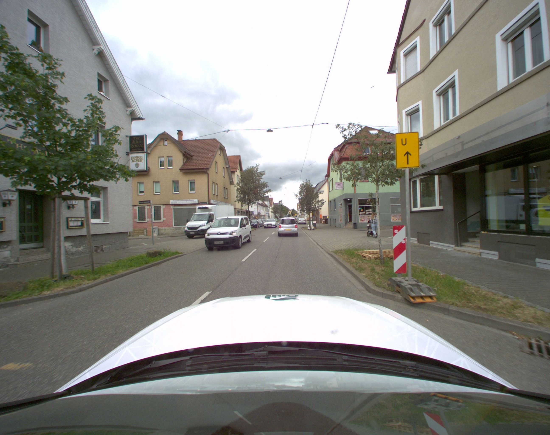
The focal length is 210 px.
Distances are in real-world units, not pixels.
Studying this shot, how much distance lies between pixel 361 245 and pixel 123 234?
13.2 metres

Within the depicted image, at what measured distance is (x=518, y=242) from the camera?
18.4 ft

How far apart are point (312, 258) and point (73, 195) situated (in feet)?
24.4

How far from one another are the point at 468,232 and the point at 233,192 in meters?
33.0

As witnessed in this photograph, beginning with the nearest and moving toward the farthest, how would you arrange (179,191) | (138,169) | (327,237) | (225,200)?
(138,169) < (327,237) < (179,191) < (225,200)

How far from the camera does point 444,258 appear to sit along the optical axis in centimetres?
659

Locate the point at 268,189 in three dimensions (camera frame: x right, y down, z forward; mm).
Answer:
(-1492, -3838, 29626)

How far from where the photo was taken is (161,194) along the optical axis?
24288 mm

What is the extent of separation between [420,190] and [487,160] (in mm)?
3877

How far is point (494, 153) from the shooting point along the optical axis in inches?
223

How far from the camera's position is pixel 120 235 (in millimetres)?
11722

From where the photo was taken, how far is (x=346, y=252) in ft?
26.1

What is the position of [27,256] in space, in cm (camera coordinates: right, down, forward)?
(-917, 146, 750)

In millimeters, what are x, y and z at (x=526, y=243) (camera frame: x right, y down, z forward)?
(6495, 691, 5394)

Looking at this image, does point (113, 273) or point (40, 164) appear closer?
point (40, 164)

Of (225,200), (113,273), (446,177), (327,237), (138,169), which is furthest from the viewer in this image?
(225,200)

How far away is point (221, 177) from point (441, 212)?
2608cm

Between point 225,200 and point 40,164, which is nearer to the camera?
point 40,164

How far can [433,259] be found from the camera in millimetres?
6504

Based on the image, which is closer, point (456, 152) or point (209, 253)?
point (456, 152)

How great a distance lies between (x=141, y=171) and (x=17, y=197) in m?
5.43

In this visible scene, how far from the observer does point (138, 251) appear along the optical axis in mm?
10922

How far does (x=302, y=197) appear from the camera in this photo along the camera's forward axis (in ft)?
93.1
